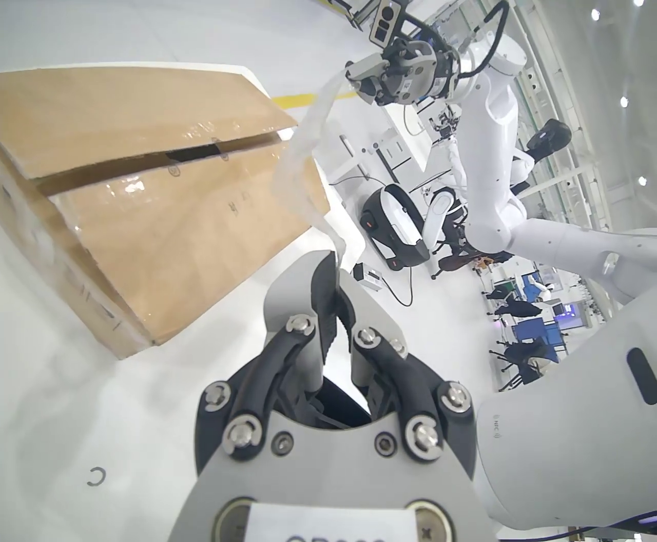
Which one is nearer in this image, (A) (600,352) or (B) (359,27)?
(A) (600,352)

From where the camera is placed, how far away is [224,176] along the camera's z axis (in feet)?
0.797

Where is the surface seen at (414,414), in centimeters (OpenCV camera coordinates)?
(2.1, 3.8, 6.4)

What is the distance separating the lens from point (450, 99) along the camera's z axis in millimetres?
365

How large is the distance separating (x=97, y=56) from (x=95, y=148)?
132.1 cm

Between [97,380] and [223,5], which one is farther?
[223,5]

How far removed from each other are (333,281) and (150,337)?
152 millimetres

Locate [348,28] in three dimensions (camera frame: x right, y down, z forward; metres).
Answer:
(0.205, -3.887, 3.716)

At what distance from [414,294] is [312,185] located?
2353mm

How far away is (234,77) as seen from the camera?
1.067 ft

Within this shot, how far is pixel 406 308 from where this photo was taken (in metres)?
2.331

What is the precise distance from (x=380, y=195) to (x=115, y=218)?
1.962m

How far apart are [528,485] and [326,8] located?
494.2cm

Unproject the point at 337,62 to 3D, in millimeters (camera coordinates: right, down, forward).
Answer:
(27, -2593, 2933)

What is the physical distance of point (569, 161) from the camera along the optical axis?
17.203 feet

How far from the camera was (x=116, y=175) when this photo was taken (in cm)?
18.0

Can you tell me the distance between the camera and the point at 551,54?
4856 millimetres

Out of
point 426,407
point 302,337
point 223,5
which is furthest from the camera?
point 223,5

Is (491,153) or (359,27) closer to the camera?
(491,153)

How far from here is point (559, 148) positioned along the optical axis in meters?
1.421

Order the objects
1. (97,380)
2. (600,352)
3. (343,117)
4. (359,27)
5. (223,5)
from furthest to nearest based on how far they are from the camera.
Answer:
(359,27) → (343,117) → (223,5) → (600,352) → (97,380)

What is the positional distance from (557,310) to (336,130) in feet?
19.161

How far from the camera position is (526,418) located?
0.353 meters
